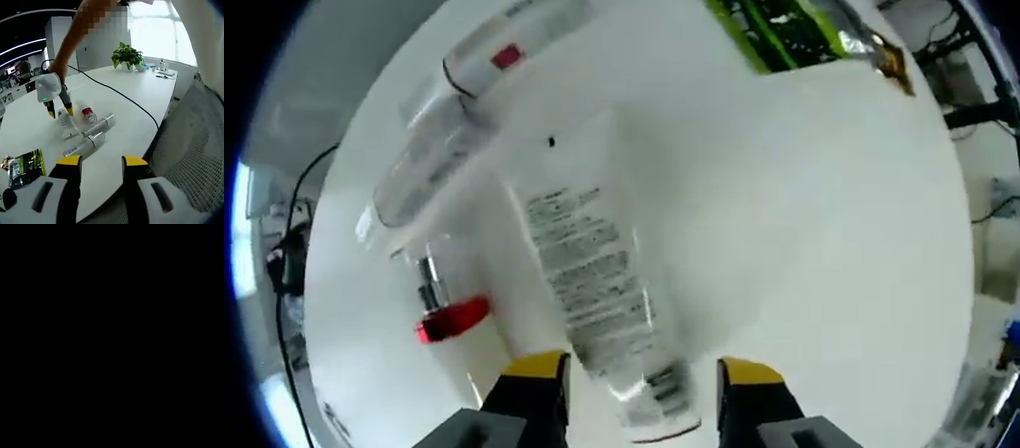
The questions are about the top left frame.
Q: Along the viewing direction, how far away is the green potted plant at 127,56? Use a full sentence.
A: Along the camera's viewing axis, the green potted plant at 127,56 is 38.0in out.
Q: Give me the range from the camera to the broad white oval tabletop at 124,100. Use a full sentence.
A: The broad white oval tabletop at 124,100 has a depth from the camera of 18.7in.
Q: Tell me how far into the scene the point at 70,84 sits, measured from the camera. Tell me briefly.
A: The point at 70,84 is at a depth of 31.0in.
Q: Given the point at 69,114 and the point at 110,42, return the one closer to the camera. Use a full sentence.
A: Of the two, the point at 69,114 and the point at 110,42, the one nearest the camera is the point at 69,114.
Q: From the camera's point of view, is the point at 123,139 more than 5in away? Yes or no?
A: yes
Q: Depth-wise, the point at 174,72 or the point at 123,152: which comes first? Use a full sentence.
A: Between the point at 174,72 and the point at 123,152, the one closer to the camera is the point at 123,152.
Q: Does the point at 145,150 fall at a range of less than 5in from the camera? Yes or no?
A: no
Q: From the point at 174,72, how far is the broad white oval tabletop at 124,100? Use a full sentence.
A: Going straight from the point at 174,72 to the broad white oval tabletop at 124,100 covers 55.6in.
